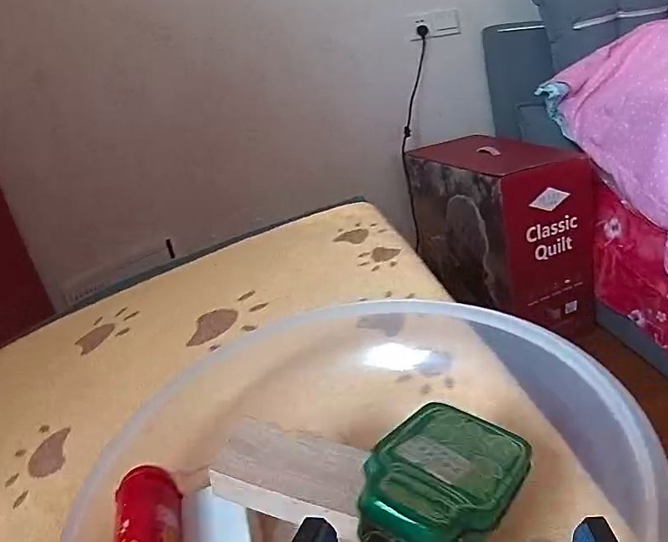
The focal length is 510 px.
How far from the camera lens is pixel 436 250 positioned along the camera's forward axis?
151.0 centimetres

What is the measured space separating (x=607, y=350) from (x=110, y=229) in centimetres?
151.5

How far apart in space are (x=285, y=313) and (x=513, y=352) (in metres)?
0.172

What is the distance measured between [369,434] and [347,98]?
1.454 m

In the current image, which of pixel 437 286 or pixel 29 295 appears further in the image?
pixel 29 295

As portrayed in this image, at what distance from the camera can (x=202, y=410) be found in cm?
24.6

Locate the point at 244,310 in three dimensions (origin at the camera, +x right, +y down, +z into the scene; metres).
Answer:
(-0.064, 0.026, 0.361)

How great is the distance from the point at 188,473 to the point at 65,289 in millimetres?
1578

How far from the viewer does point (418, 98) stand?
61.87 inches

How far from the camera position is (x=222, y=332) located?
34.1 cm

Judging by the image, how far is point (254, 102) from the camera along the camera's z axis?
59.04 inches

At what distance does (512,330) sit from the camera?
205 mm

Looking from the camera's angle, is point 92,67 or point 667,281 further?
point 92,67

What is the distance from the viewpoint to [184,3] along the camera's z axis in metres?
1.355

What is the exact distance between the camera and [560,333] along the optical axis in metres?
1.280

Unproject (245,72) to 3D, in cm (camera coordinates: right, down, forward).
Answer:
(-28.9, -60.4, 146.3)

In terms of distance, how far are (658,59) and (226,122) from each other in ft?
3.986

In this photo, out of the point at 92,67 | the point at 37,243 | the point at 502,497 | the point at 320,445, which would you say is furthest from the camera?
the point at 37,243

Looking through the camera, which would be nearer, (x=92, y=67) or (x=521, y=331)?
(x=521, y=331)

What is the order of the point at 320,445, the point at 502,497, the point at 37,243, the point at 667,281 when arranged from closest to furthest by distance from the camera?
the point at 502,497
the point at 320,445
the point at 667,281
the point at 37,243

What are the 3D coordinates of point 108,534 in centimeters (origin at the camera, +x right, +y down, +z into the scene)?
(-10.2, 10.1, 18.2)

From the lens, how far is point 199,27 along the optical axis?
4.558 feet

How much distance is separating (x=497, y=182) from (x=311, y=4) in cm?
82.6
